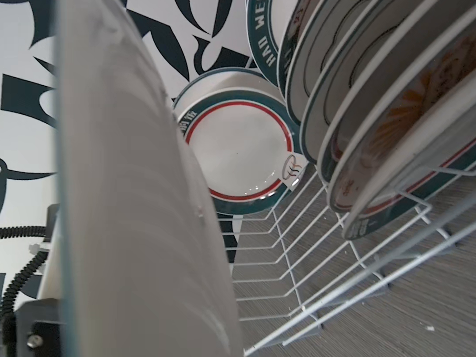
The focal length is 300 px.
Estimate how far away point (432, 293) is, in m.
0.26
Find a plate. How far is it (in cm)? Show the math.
Pixel: (236, 126)
Endpoints: (221, 90), (273, 204)
Span in the image = √((273 - 221)² + (204 - 90)²) = 125 px
True span ≈ 17.9 cm
Distance from the camera = focal length · true span / span in the image = 300 · 17.9 / 125 = 43.0 cm
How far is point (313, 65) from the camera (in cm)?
23.2
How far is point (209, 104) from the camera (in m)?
0.39
